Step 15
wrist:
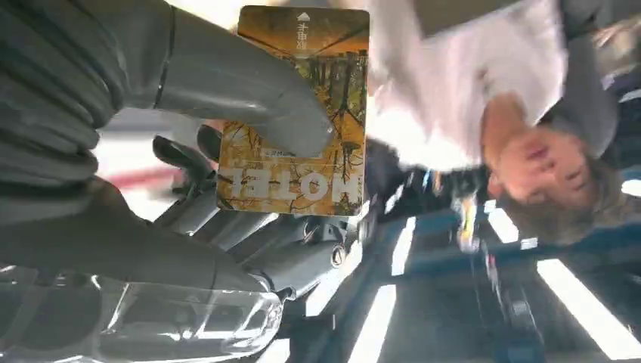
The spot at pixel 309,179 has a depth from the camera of 121 mm.
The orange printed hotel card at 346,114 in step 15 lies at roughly 122 mm from the camera.
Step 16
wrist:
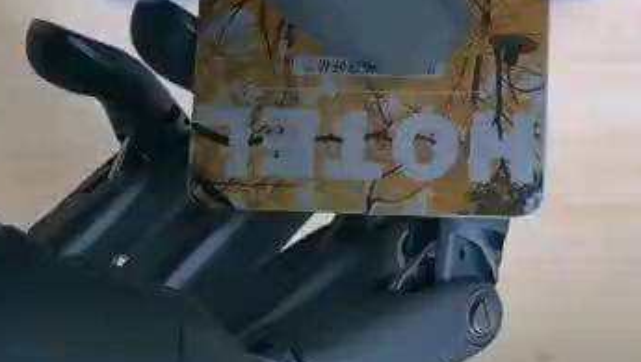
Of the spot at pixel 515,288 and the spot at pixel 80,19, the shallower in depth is the spot at pixel 80,19.
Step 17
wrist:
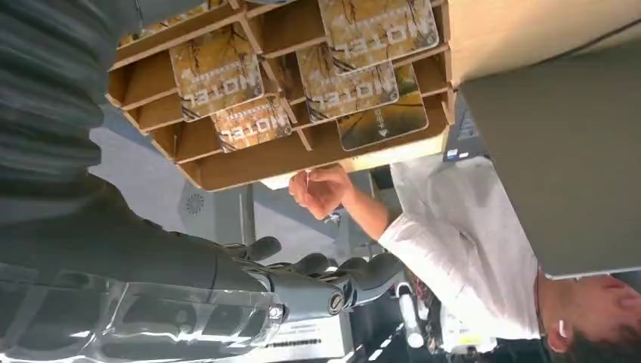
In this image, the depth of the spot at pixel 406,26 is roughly 172 mm.
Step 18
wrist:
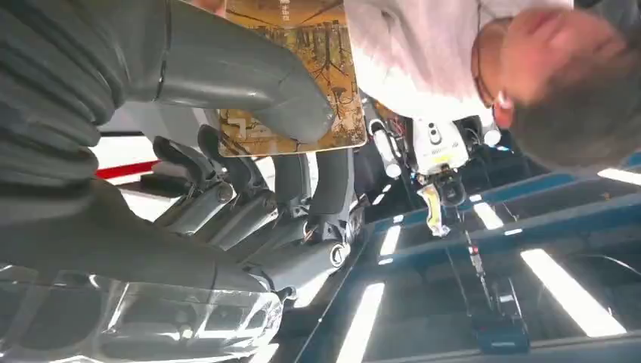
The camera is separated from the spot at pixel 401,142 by 2139 mm.
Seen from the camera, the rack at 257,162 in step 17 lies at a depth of 257 mm.
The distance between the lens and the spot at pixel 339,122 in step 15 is 122 mm.
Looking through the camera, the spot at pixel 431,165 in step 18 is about 2082 mm away.
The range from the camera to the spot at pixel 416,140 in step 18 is 2063 mm.
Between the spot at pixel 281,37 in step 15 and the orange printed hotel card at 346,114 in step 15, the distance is 38 mm.
